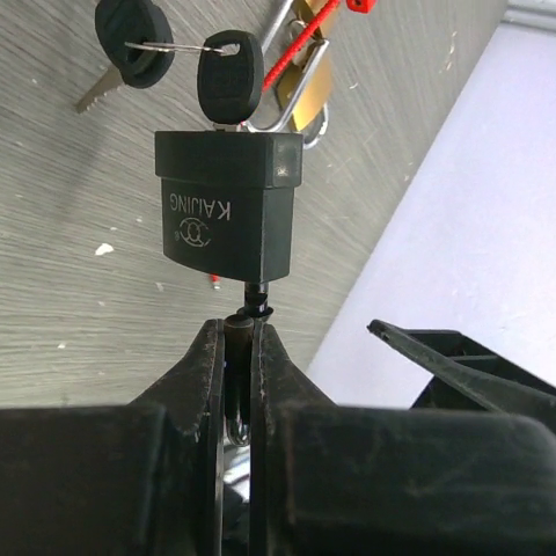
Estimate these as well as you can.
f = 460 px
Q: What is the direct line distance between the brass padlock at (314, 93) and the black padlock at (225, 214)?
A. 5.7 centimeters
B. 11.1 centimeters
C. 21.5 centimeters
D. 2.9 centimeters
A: C
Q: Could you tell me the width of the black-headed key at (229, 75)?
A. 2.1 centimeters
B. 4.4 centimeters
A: A
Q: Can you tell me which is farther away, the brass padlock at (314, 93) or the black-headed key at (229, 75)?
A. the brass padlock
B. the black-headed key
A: A
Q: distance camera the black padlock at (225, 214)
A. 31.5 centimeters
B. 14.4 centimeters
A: B
